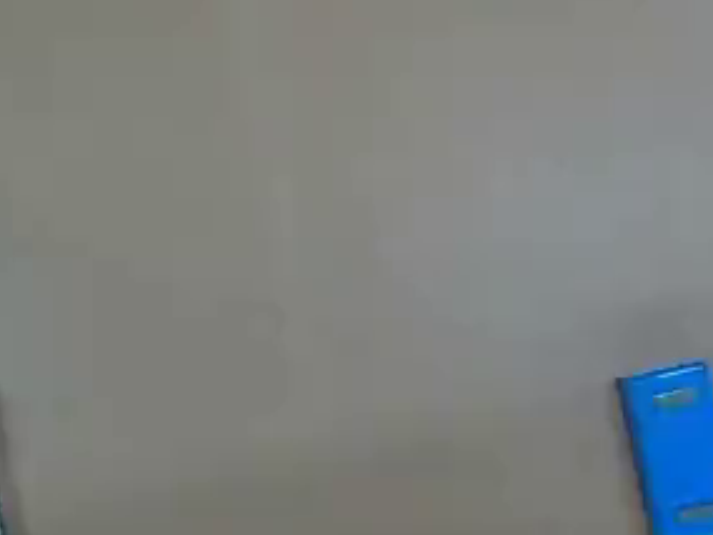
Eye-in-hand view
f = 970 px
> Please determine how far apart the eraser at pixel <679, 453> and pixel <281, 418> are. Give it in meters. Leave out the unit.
0.254
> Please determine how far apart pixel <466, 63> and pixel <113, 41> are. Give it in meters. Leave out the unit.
0.225
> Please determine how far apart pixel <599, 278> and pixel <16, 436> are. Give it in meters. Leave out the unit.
0.391
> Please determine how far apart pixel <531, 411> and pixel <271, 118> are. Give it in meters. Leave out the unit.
0.250
